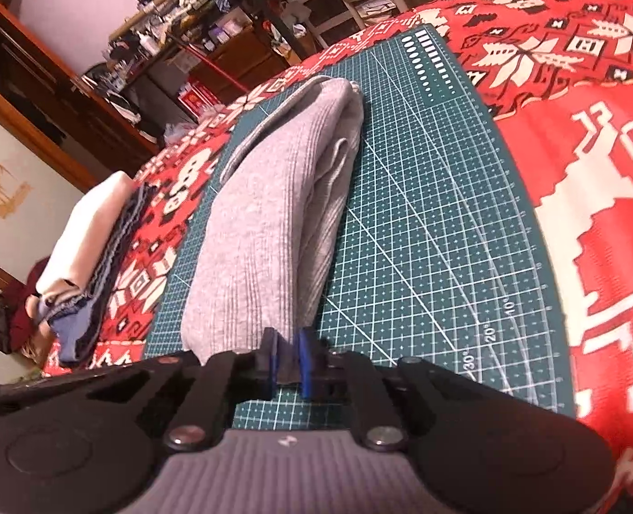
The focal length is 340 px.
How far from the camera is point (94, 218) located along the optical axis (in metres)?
0.395

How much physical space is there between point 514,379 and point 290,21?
6.161 ft

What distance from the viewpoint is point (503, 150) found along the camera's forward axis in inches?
6.70

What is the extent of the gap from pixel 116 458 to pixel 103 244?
44.8cm

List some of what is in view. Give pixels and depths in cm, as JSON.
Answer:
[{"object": "mat", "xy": [436, 210], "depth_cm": 17.7}]

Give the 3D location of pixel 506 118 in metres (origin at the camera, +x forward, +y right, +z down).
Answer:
(0.180, 0.125, -0.088)

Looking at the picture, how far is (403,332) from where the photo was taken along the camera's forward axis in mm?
149

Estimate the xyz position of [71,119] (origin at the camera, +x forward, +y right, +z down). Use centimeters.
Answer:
(218.7, -210.5, -121.9)

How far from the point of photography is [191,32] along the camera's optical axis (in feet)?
4.893

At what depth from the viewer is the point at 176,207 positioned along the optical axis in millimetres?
400

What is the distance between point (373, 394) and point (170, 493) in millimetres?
48

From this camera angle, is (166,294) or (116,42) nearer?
(166,294)

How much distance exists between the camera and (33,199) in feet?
4.275

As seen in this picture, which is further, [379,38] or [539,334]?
[379,38]

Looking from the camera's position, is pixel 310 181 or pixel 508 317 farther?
pixel 310 181

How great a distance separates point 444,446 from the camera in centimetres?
5.1

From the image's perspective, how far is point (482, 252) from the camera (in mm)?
148

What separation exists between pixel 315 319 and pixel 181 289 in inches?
6.20
